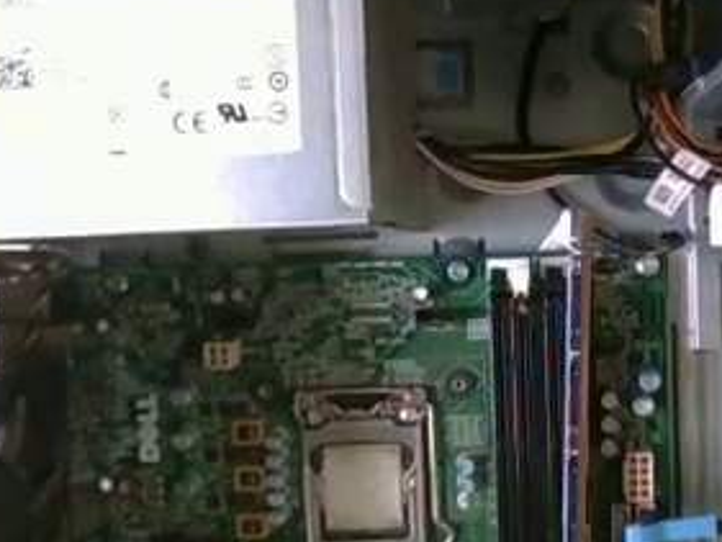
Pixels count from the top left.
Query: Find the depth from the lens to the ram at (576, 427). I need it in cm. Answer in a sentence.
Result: I'd say 36.8 centimeters.
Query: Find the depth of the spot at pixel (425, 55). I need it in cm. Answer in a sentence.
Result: I'd say 39.6 centimeters.
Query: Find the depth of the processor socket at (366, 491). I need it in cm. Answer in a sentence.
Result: I'd say 39.0 centimeters.
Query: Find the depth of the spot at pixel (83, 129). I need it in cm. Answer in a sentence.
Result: I'd say 25.8 centimeters.
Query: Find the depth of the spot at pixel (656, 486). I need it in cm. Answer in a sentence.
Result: I'd say 37.4 centimeters.
